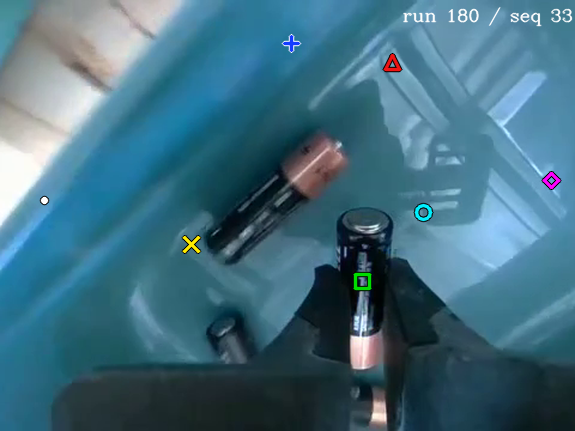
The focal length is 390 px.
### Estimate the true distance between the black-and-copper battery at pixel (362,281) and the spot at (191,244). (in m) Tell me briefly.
About 0.061 m, straight-line.

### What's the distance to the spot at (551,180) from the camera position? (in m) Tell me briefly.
0.113 m, roughly.

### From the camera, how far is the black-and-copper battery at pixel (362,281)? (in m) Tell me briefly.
0.093 m or so.

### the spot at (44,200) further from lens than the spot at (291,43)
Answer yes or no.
yes

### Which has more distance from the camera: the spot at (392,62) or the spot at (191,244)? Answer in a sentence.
The spot at (191,244) is the more distant one.

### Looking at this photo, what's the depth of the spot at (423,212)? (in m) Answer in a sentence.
I'd say 0.121 m.

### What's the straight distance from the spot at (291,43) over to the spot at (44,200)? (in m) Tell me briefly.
0.092 m or so.

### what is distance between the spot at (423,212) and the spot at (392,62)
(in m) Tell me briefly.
Looks like 0.046 m.

